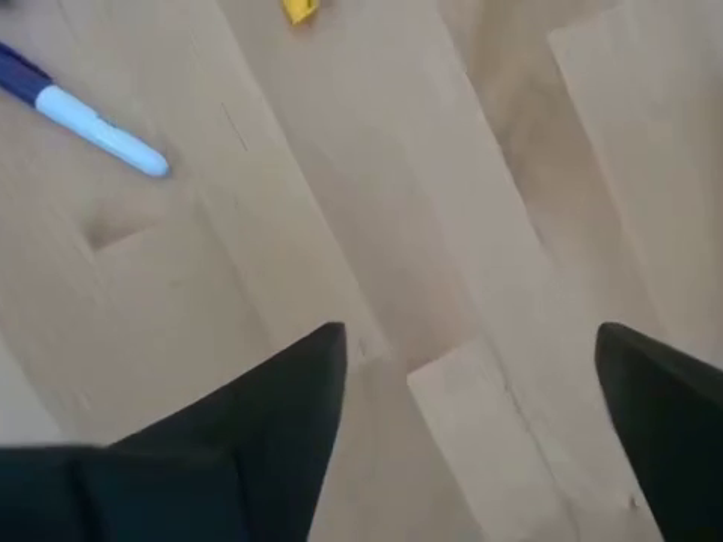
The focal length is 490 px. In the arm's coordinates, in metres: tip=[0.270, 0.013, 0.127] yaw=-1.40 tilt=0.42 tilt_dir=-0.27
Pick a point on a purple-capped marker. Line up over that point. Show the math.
Purple-capped marker: pixel (64, 103)
Where the gripper would land: (401, 312)
Offset right in the image ~ -0.137 m
Offset up in the image ~ 0.086 m
Image right, in the arm's axes = (cos(yaw), sin(yaw)) = (cos(-1.40), sin(-1.40)) = (0.170, -0.985)
Image up, in the arm's axes = (-sin(yaw), cos(yaw)) = (0.985, 0.170)
Move = offset right * image right + offset up * image up = -0.137 * (0.170, -0.985) + 0.086 * (0.985, 0.170) = (0.061, 0.150) m
Target = tip + move = (0.270, 0.013) + (0.061, 0.150) = (0.331, 0.163) m
Distance to move = sqrt(0.061**2 + 0.150**2) = 0.162 m
Lined up to begin with (within 0.02 m)? 0.162 >= 0.02, so no
